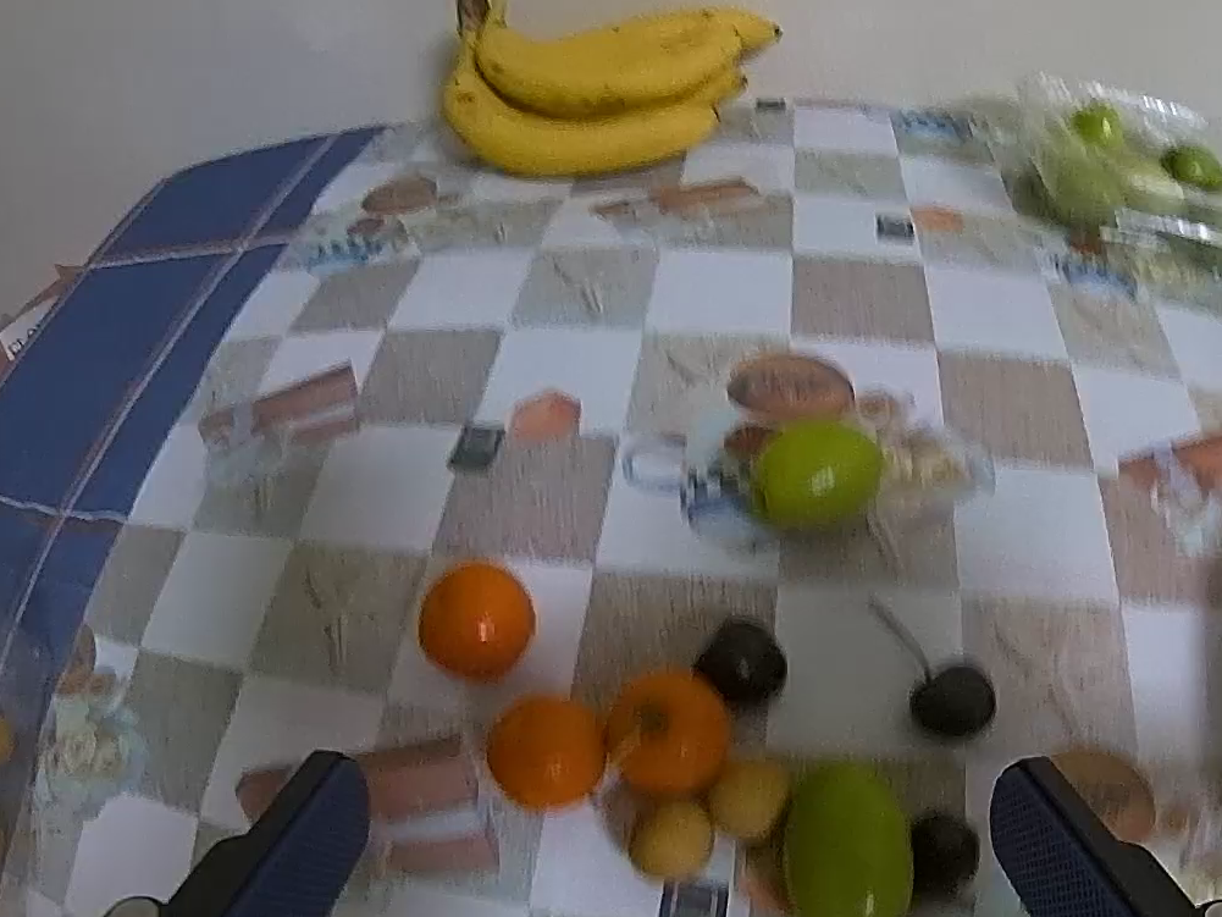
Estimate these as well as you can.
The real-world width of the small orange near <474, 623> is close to 3.7 cm.
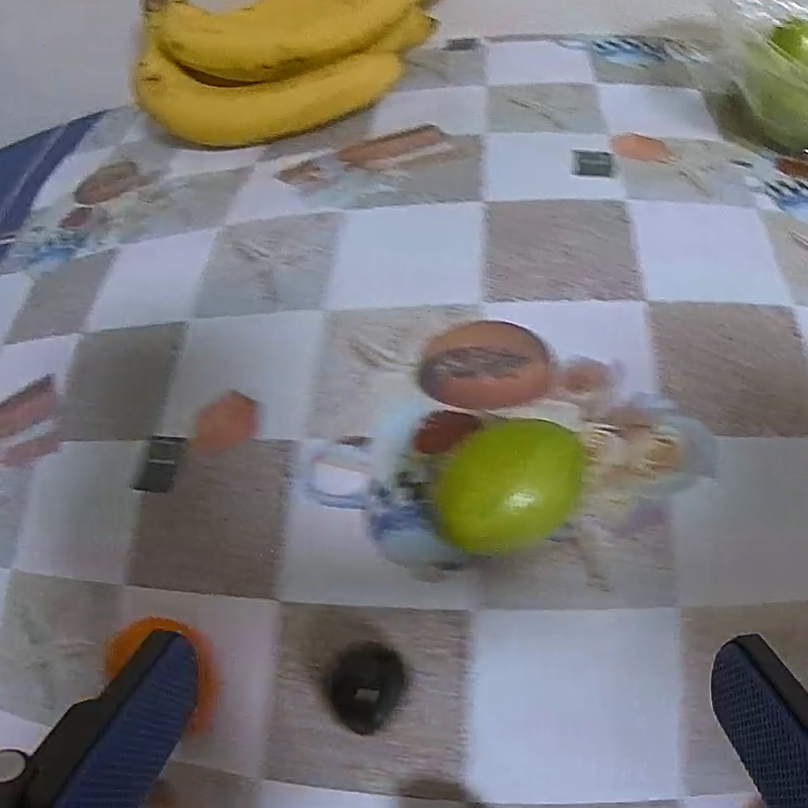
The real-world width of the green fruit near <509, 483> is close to 4.3 cm.
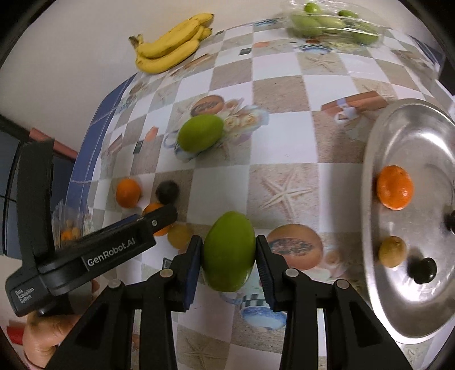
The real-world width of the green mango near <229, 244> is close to 3.3 cm.
